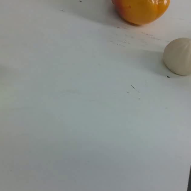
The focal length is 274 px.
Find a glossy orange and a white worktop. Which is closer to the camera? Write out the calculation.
Glossy orange: at (140, 10), depth ≈ 37.6 cm
White worktop: at (69, 136), depth ≈ 23.9 cm
Comparison: 23.9 < 37.6
Closer to the camera: white worktop
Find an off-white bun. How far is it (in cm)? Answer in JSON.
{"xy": [183, 56], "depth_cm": 33.9}
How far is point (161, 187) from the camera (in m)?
0.234
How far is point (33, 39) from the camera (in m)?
0.315
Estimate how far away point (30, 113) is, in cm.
24.3
